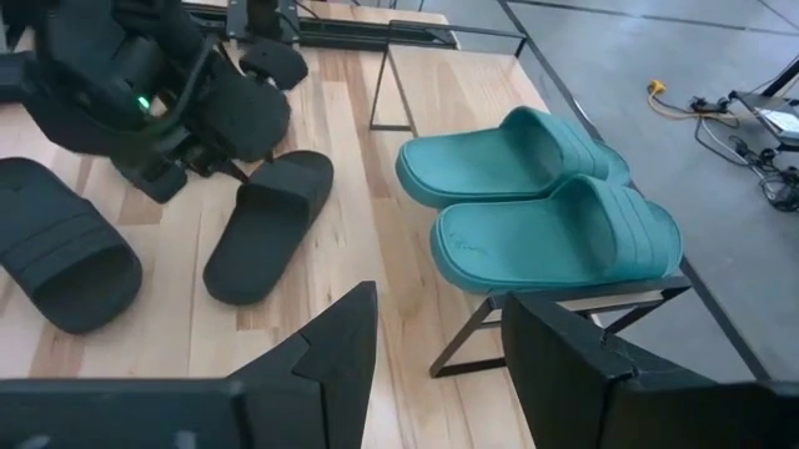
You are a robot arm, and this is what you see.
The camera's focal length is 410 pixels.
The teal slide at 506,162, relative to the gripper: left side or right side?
right
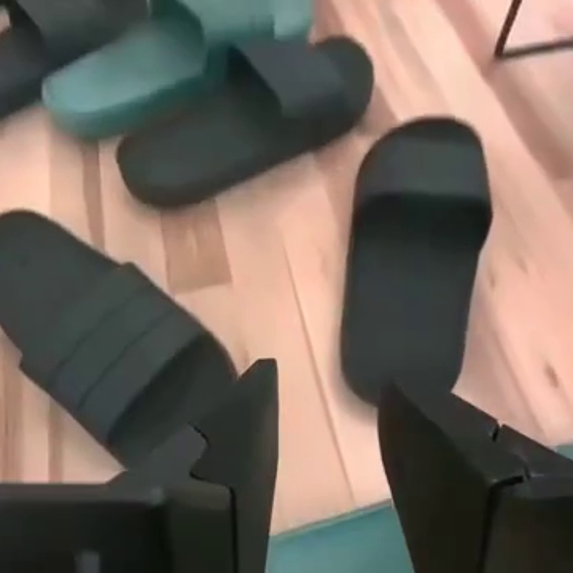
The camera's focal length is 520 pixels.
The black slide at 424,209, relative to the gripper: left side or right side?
right
